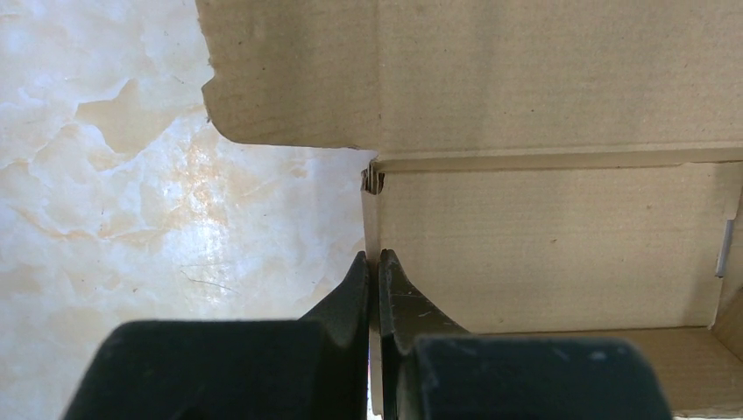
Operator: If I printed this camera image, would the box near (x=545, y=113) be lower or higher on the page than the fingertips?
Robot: Higher
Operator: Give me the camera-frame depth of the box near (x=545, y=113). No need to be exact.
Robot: Approximately 15 cm
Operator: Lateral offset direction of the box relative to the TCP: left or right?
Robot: Right
